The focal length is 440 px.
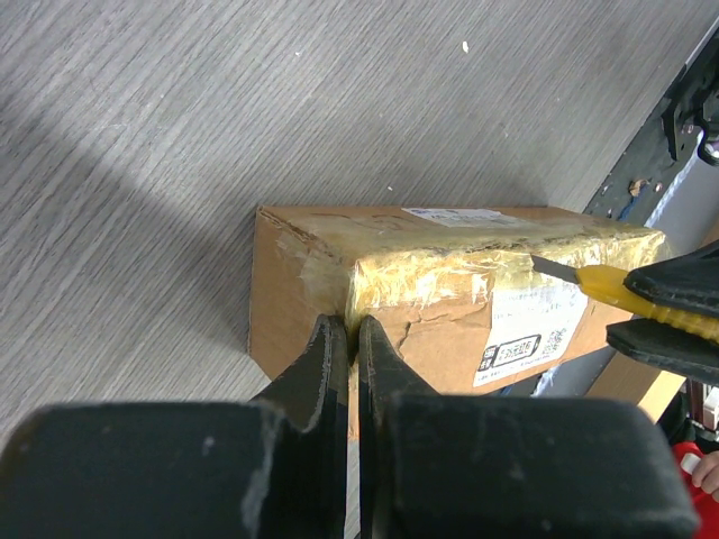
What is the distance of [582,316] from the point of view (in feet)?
0.754

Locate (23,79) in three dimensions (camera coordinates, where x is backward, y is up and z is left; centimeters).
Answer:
(-12.6, 5.6, 9.7)

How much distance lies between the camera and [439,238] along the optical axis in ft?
0.540

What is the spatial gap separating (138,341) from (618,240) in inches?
9.09

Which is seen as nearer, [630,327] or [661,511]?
[661,511]

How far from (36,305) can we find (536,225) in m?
0.217

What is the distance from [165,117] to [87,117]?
24 millimetres

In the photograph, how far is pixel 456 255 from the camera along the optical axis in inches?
6.07

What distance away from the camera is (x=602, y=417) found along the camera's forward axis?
33 millimetres

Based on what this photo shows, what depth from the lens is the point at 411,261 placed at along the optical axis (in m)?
0.142

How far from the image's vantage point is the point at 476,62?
9.01 inches

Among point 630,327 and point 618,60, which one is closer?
point 630,327

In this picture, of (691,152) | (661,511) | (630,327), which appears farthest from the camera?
(691,152)

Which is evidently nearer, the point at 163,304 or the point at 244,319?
the point at 163,304

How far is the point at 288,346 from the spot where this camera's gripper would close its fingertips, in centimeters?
3.3

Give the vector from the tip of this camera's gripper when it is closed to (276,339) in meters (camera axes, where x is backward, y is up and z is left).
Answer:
(-0.027, -0.009, 0.030)

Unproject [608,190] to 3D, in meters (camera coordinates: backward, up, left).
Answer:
(-0.365, 0.068, -0.207)

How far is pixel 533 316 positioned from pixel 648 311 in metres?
0.060

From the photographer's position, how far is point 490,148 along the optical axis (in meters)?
0.258

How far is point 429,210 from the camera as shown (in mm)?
229

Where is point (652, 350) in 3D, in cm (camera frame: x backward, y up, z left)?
(-13.4, -2.4, -9.0)

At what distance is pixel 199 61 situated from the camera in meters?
0.151

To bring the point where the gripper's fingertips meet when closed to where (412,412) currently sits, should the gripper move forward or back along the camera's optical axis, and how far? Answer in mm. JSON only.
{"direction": "back", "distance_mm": 115}

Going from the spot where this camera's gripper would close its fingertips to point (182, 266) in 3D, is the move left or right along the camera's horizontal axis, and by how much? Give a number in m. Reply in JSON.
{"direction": "left", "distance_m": 0.066}

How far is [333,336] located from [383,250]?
34mm

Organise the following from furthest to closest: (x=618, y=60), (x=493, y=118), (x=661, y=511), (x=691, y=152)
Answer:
(x=691, y=152) > (x=618, y=60) > (x=493, y=118) > (x=661, y=511)

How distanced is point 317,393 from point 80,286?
0.380 feet
